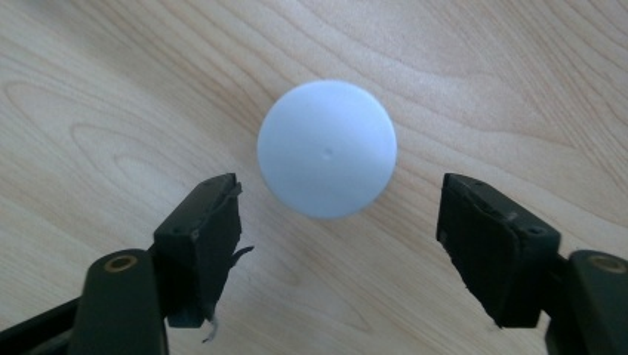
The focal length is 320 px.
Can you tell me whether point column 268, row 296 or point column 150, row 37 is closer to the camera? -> Point column 150, row 37.
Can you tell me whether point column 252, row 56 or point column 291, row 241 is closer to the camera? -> Point column 252, row 56.
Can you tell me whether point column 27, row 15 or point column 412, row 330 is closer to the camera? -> Point column 27, row 15.
